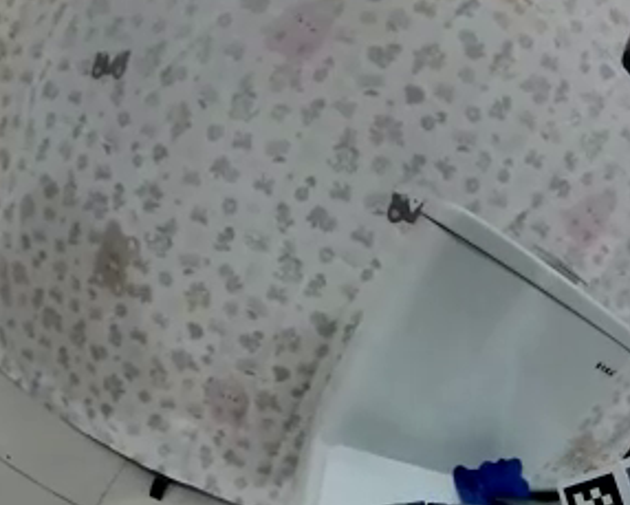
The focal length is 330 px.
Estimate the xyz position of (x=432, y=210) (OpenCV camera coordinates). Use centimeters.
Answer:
(11.3, -4.5, 32.0)

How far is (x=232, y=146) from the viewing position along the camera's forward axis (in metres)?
0.56

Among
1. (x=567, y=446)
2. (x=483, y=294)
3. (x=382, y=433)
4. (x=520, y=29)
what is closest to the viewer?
(x=483, y=294)

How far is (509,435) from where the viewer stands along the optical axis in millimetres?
335

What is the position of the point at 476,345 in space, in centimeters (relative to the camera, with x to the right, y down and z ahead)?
(16.9, 9.7, 31.5)

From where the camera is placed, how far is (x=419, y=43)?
0.49m

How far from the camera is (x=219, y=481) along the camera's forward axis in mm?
626

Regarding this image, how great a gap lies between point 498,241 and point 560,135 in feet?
1.18

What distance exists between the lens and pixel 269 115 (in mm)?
544

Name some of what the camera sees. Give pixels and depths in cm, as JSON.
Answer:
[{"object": "cloth", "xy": [490, 481], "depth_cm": 29.7}]

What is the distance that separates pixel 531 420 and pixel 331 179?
463 mm

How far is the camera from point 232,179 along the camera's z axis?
1.860 feet

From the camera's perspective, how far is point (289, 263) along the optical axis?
57.0 centimetres

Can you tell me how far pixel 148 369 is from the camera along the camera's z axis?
64.5cm

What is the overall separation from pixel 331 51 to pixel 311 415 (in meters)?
0.63

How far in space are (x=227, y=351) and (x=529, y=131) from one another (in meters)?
0.65

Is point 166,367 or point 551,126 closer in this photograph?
point 551,126
